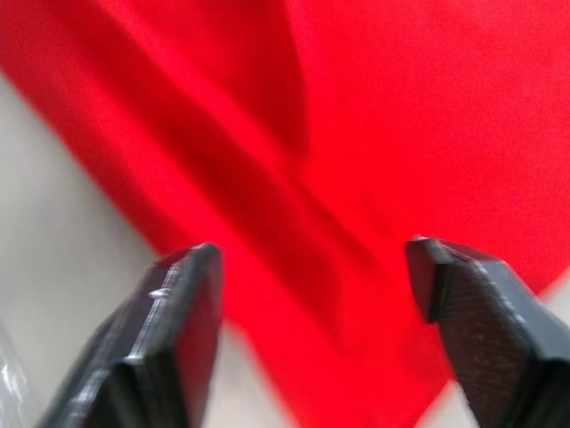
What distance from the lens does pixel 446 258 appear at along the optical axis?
0.080 m

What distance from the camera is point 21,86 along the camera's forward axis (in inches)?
5.77

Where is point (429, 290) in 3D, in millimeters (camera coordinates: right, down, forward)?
(35, 19, 85)

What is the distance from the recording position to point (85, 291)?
0.443 feet

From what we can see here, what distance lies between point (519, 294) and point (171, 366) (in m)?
0.065

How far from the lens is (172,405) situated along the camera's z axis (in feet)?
0.205

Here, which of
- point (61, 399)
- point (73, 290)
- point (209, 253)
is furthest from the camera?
point (73, 290)

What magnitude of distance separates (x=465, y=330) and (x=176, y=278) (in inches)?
2.44

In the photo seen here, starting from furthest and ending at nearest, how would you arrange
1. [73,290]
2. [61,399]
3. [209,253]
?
1. [73,290]
2. [209,253]
3. [61,399]

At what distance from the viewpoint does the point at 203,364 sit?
7.2 cm

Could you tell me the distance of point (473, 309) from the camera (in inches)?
2.76

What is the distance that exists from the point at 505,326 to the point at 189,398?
5.9cm

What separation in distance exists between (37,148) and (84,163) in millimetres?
22

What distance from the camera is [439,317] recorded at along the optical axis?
3.38 inches

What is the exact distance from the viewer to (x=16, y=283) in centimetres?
13.8

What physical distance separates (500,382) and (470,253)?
27 millimetres

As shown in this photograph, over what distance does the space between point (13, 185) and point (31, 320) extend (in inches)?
2.21

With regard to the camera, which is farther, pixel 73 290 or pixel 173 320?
pixel 73 290

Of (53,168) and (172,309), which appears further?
(53,168)

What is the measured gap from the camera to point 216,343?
0.084 m

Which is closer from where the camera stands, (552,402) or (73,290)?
(552,402)

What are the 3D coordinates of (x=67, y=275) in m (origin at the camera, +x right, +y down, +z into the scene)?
(-0.086, 0.025, 0.137)

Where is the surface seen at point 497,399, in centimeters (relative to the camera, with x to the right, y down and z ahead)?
(4.0, 3.5, 6.4)
